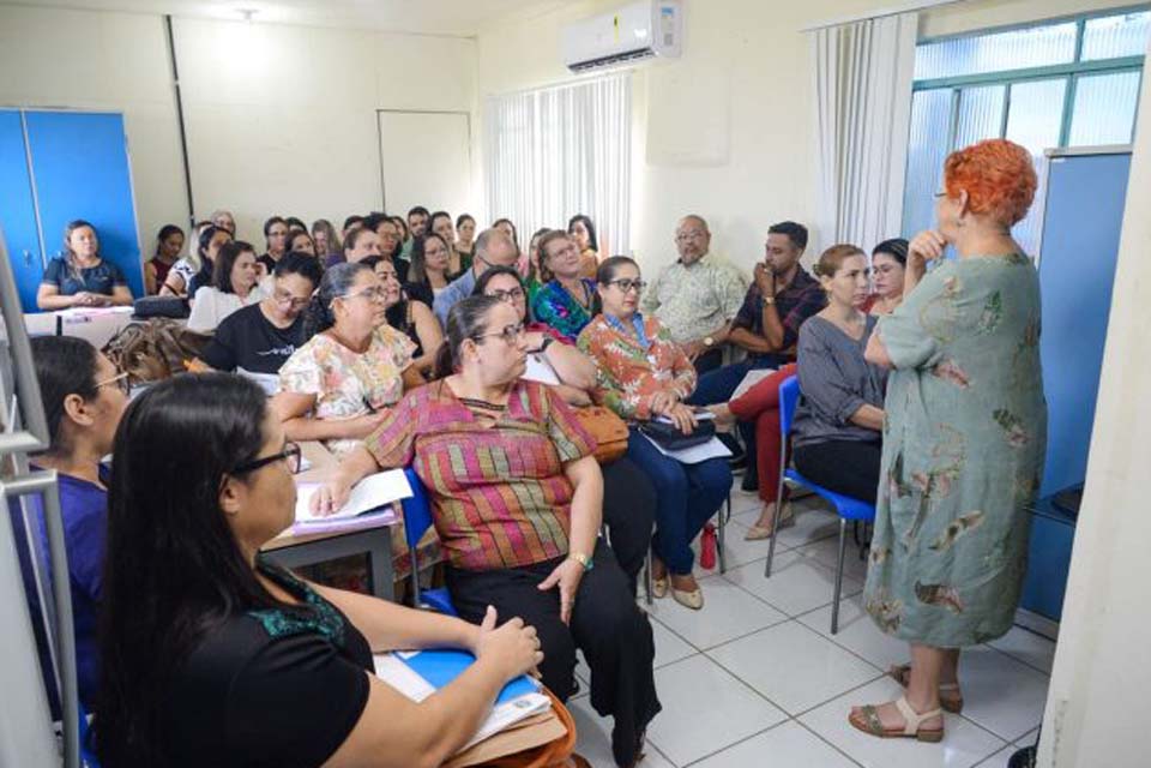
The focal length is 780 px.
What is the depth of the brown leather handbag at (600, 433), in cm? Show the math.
Opposite edges: (591, 404), (617, 459)
Real span: about 20.3 cm
Apparent span = sqrt((617 - 591)^2 + (459 - 404)^2) = 61 px
Depth = focal length * real span / apparent span = 780 * 20.3 / 61 = 259.6 cm
